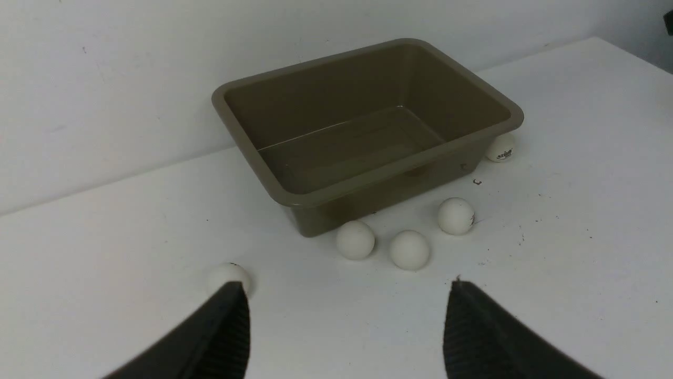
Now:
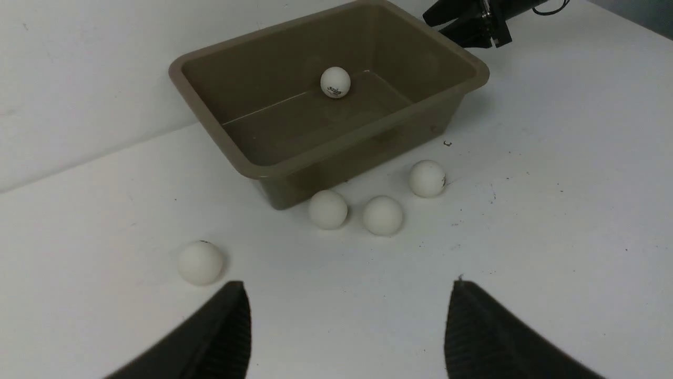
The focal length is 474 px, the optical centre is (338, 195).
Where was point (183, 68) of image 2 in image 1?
[225, 96]
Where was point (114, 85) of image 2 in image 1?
[160, 107]
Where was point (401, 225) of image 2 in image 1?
[427, 260]
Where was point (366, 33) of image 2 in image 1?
[402, 71]
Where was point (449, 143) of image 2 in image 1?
[479, 182]
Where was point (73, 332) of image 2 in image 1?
[102, 344]
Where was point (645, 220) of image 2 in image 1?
out of view
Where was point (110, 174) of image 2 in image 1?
[148, 192]
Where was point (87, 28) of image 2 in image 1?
[140, 53]
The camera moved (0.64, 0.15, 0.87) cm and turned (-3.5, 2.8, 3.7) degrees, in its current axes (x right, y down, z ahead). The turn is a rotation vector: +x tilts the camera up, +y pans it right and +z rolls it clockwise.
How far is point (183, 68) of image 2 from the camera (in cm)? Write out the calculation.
Match in image 1: (225, 96)
Lens distortion: small
Corrected for the turn = (225, 96) rotated by (3.5, -2.8, -3.7) degrees = (191, 72)
Shift in x = 191 − 183 = 8 px, too small to triangulate
Depth ≈ 51.8 cm
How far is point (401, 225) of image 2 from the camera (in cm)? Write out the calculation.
Match in image 1: (427, 260)
Lens distortion: small
Corrected for the turn = (427, 260) rotated by (3.5, -2.8, -3.7) degrees = (406, 225)
Shift in x = 406 − 401 = 5 px, too small to triangulate
Depth ≈ 50.8 cm
